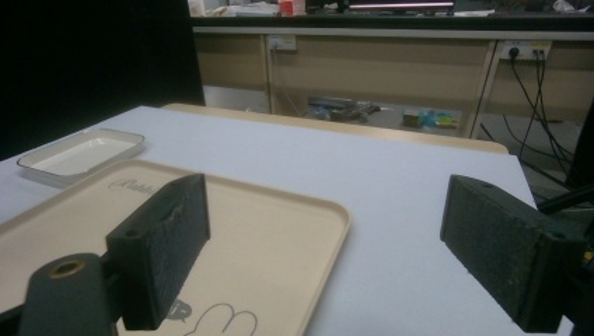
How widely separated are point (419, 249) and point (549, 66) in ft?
3.90

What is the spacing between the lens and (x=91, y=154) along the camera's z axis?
52.0 centimetres

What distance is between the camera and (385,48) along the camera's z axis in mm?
1198

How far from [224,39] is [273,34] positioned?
9.54 inches

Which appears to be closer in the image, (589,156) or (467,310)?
(467,310)

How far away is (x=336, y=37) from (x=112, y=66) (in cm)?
81.4

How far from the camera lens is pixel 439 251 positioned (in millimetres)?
305

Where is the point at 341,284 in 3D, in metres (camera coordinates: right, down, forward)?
(0.040, 0.106, 0.276)

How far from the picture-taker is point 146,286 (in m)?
0.07

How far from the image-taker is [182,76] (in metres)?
1.08

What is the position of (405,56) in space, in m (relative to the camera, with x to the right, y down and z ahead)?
(0.430, -0.438, 1.195)

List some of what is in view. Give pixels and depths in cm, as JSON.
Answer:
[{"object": "beige tray", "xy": [280, 216], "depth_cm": 35.7}]

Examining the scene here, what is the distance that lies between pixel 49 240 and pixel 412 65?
1237 millimetres

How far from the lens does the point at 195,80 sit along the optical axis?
113.5 cm

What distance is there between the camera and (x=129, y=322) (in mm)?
68

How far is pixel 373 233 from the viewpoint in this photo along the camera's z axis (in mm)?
331

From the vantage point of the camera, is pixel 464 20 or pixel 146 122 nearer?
pixel 146 122

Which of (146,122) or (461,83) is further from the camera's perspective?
(461,83)
